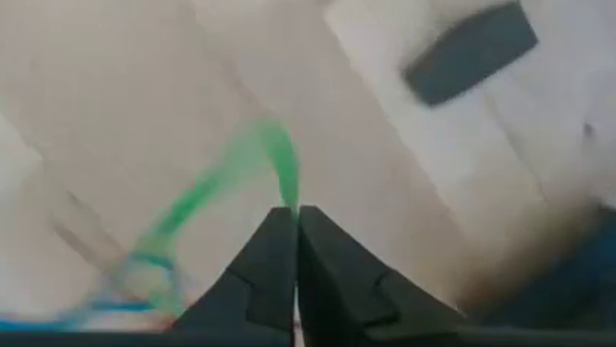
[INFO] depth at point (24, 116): 0.20 m.
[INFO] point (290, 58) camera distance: 0.22 m.
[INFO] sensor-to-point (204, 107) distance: 0.21 m.
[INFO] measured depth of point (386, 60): 0.23 m.
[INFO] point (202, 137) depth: 0.22 m.
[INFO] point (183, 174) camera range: 0.22 m.
